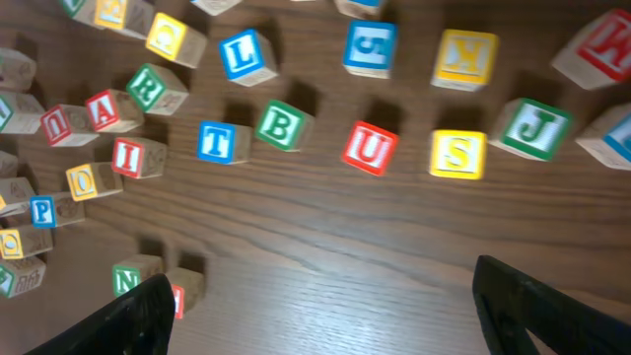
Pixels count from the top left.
### Suppose an object were set at the exact midpoint of the yellow-topped end cube at (458, 146) and the green cube at (286, 124). Would it show up left of the yellow-topped end cube at (458, 146) in the image?
Yes.

### Reading the picture like a line of English text, which of the green cube at (286, 124) or the green-topped cube at (533, 123) would you reach first?
The green cube.

